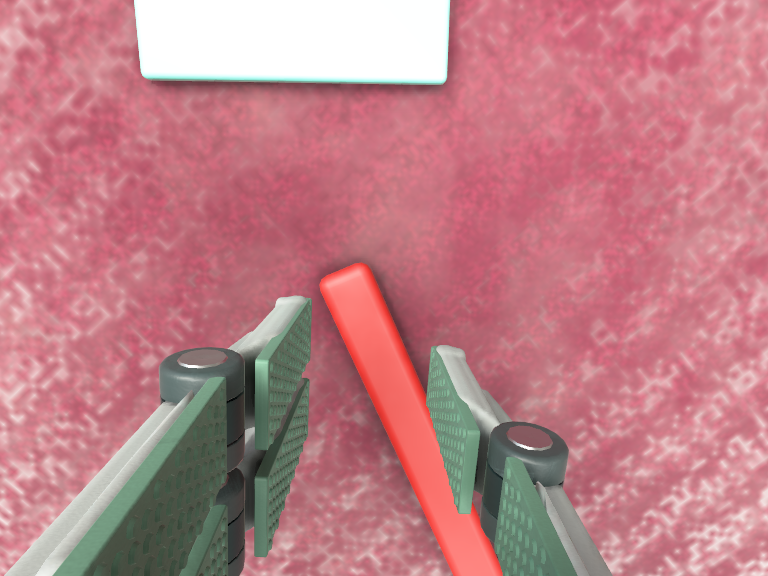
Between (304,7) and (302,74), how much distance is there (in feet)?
0.090

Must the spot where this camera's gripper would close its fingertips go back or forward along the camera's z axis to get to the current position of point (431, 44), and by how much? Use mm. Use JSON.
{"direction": "forward", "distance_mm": 40}

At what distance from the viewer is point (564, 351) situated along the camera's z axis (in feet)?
0.833

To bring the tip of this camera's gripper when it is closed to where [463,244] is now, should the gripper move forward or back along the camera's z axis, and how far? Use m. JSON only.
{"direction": "forward", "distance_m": 0.069}

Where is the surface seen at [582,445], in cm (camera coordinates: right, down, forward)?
(11.3, 8.9, 26.7)

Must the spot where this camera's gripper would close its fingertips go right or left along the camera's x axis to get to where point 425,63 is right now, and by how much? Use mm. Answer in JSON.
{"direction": "right", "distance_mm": 24}

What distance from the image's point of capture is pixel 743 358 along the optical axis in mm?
256

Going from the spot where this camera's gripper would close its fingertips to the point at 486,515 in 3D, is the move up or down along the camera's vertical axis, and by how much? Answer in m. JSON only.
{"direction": "down", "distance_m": 0.020}

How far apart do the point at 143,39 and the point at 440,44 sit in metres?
0.132

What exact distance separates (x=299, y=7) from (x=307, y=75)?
2.8cm

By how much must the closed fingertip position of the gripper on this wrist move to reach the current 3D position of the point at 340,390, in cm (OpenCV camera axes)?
(-1.8, 1.6, 8.6)

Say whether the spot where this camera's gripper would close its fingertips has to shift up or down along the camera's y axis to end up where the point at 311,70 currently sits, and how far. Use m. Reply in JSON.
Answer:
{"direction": "up", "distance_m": 0.138}

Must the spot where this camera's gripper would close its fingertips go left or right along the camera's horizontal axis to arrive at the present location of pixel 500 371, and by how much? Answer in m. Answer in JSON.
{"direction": "right", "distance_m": 0.069}

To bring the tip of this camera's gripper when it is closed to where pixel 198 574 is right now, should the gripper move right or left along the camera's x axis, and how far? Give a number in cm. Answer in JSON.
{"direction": "left", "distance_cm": 3.3}

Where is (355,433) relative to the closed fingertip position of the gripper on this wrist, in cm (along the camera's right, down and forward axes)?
(-1.0, 4.2, 9.2)

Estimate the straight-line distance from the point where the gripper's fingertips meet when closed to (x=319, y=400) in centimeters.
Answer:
9.5

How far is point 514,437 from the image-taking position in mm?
121

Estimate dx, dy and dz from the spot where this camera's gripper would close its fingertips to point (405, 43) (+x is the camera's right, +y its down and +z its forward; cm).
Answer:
(1.5, -14.9, 4.0)

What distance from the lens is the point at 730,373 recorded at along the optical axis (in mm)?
258

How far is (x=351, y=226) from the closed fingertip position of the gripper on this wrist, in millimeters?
97
